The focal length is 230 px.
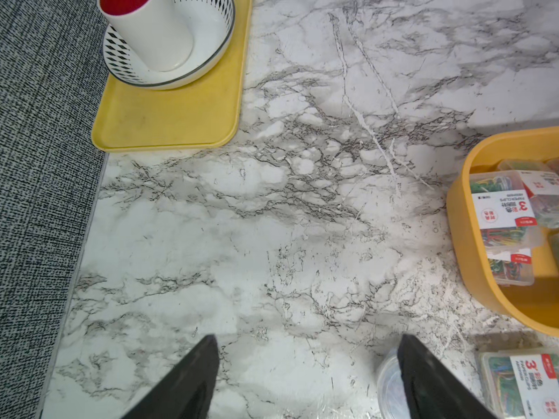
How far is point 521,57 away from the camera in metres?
0.273

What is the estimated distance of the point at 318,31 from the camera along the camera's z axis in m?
0.353

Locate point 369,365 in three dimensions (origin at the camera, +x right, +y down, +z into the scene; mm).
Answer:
(90, 146, 222)

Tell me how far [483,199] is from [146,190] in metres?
0.390

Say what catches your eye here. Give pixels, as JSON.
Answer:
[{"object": "tub", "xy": [387, 384]}]

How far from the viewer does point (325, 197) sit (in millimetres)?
279

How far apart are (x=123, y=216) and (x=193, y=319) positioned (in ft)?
0.536

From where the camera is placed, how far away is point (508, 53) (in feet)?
0.914

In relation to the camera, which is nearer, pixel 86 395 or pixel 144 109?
pixel 86 395

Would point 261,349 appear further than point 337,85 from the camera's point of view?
No

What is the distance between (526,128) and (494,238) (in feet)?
0.544

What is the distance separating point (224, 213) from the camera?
30.2 cm

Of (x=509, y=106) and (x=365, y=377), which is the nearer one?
(x=365, y=377)

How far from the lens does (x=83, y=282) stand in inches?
12.51

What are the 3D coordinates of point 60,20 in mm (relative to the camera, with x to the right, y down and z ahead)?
(-313, -255, 382)

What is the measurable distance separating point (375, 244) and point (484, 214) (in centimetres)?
10.2

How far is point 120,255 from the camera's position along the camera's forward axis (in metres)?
0.317

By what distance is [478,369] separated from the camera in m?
0.200
